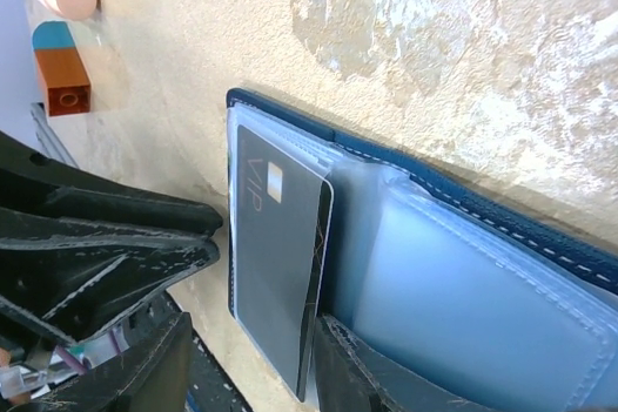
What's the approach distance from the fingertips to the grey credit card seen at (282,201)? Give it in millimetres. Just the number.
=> 22
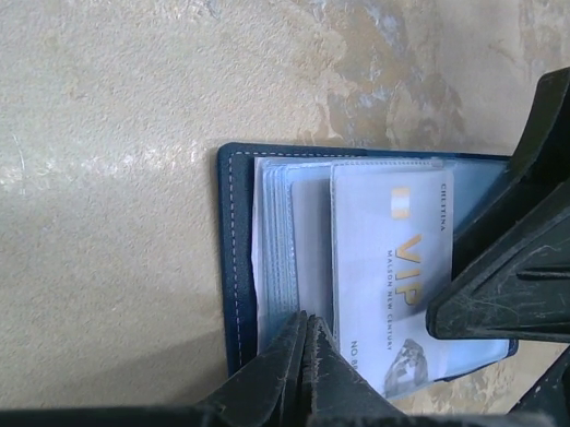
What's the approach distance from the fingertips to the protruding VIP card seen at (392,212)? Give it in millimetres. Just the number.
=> 30
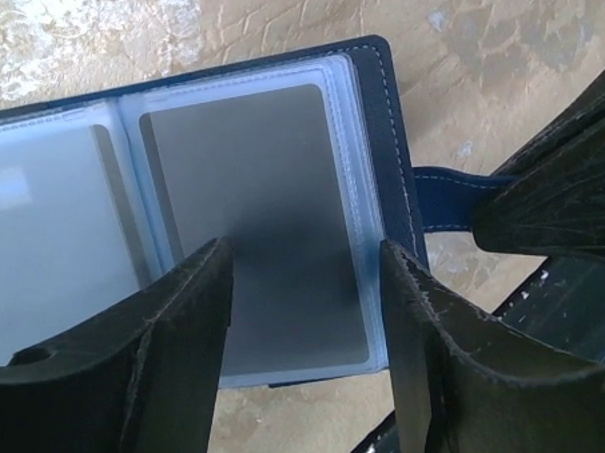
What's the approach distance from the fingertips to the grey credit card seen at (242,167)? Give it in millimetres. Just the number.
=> 17
